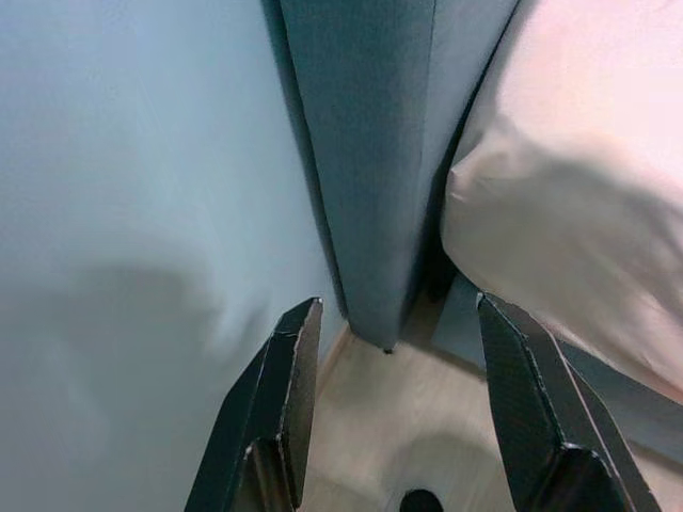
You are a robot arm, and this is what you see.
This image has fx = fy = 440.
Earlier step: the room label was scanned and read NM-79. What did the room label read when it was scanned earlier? It read NM-79.
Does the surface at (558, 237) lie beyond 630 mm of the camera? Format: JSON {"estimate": false}
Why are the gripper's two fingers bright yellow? They aren't yellow; the gripper's fingers are black.
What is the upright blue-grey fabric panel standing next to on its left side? It stands next to a plain, pale bluish wall.
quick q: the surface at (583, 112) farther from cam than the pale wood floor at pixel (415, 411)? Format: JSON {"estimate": false}
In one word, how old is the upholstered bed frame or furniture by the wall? Unknown
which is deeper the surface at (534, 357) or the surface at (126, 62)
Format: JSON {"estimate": "surface at (126, 62)"}
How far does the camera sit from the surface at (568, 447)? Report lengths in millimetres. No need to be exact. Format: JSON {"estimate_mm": 67}
